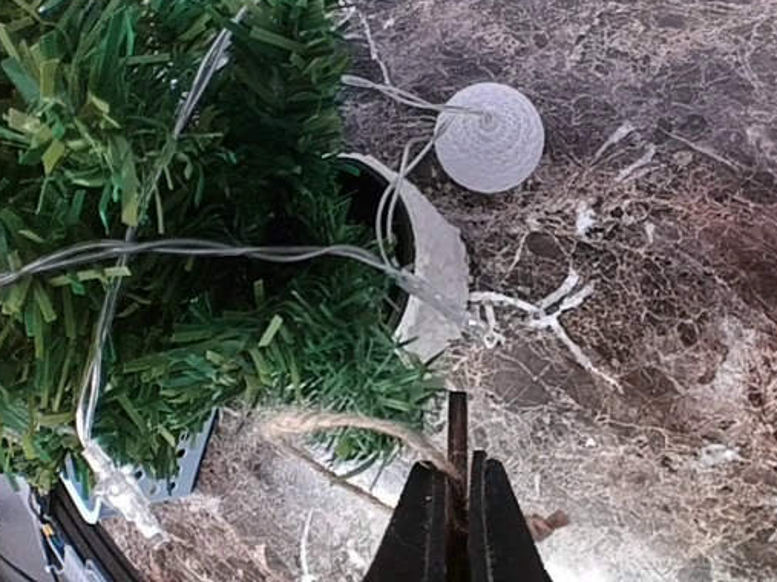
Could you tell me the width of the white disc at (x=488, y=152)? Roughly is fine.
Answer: 5 cm
